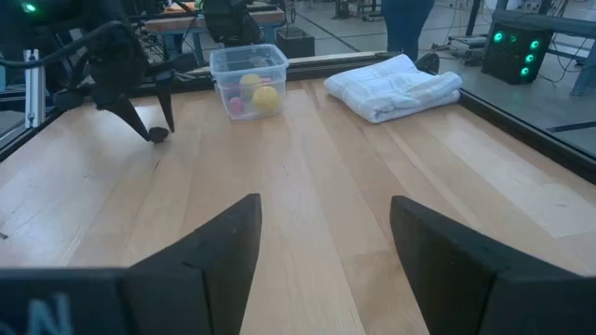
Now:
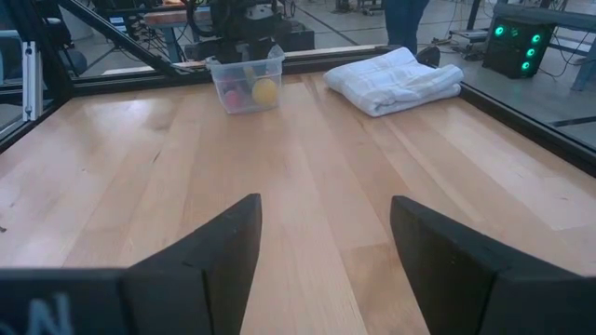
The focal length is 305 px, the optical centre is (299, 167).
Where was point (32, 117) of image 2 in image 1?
[34, 124]
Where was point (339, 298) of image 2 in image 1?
[340, 305]
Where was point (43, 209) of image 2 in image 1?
[45, 216]
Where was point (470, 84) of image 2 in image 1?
[469, 90]
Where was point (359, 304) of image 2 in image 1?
[360, 311]
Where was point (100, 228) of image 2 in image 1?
[101, 234]
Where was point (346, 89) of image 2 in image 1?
[347, 96]
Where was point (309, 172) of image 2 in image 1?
[310, 179]
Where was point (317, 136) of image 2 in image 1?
[317, 142]
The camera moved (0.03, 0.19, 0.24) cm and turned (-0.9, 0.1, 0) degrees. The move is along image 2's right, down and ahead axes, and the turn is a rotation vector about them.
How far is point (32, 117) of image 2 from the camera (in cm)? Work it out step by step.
Same point in image 1: (34, 124)
Lens distortion: small
Corrected for the turn = (34, 124) rotated by (0.9, -0.1, 0) degrees = (32, 119)
Shift in y = 119 - 117 = 2 px, too small to triangulate
Depth ≈ 52.2 cm
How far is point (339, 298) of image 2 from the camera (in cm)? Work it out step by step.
Same point in image 1: (340, 305)
Lens distortion: small
Corrected for the turn = (340, 305) rotated by (0.9, -0.1, 0) degrees = (339, 299)
Shift in y = 299 - 298 = 1 px, too small to triangulate
Depth ≈ 21.9 cm
